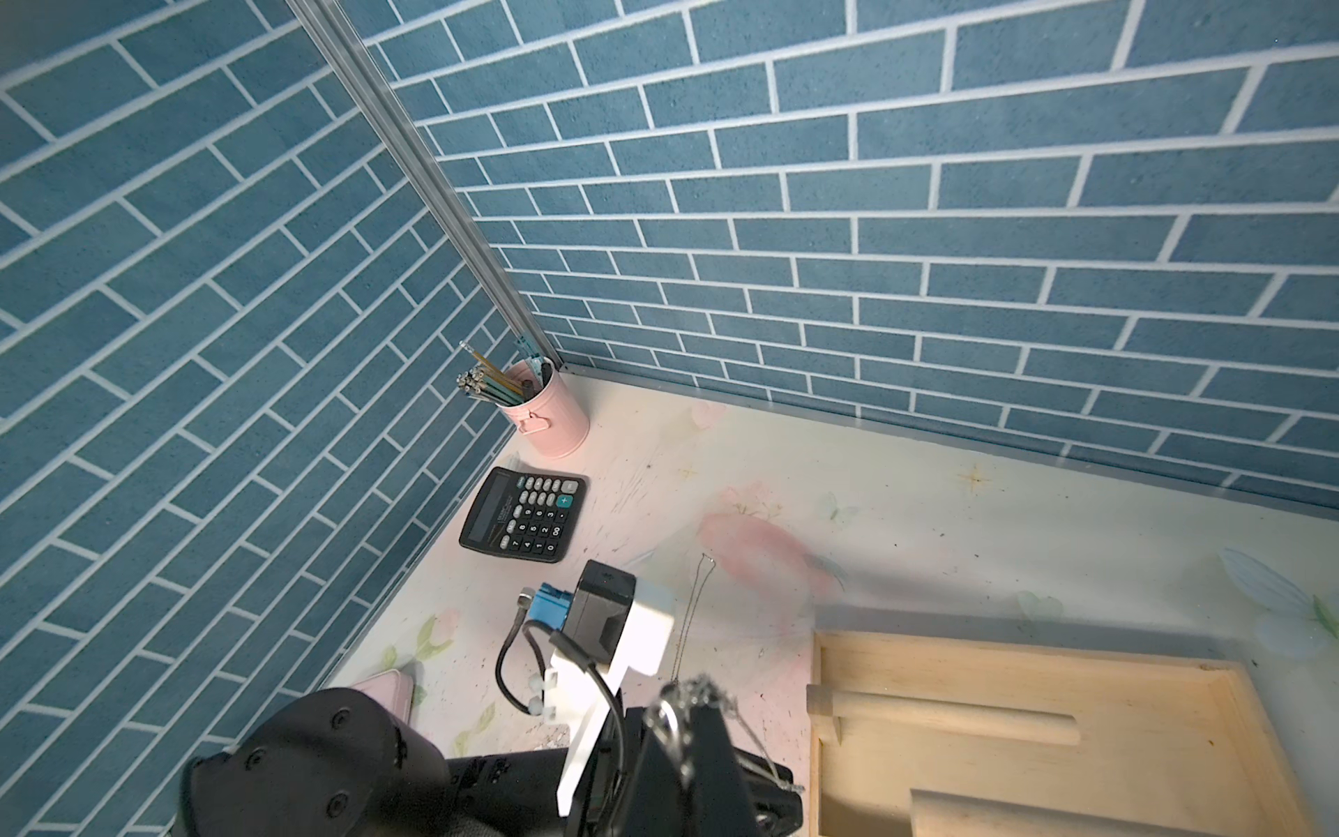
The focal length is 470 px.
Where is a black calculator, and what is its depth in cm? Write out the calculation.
Position in the image: (523, 513)
Opposite edges: (517, 558), (528, 472)
Apparent size = √((528 − 517)² + (558 − 472)²) = 87 px
Real size ≈ 11.6 cm
Distance = focal length × real size ÷ apparent size = 470 × 11.6 ÷ 87 = 62.7 cm
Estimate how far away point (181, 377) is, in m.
0.485
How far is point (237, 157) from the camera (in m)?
0.488
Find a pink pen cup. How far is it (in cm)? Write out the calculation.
Position in the image: (551, 420)
Opposite edges: (517, 428), (567, 388)
Apparent size = √((567 − 517)² + (428 − 388)²) = 64 px
Real size ≈ 8.9 cm
Distance = focal length × real size ÷ apparent size = 470 × 8.9 ÷ 64 = 65.4 cm
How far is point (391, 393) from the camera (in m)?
0.669
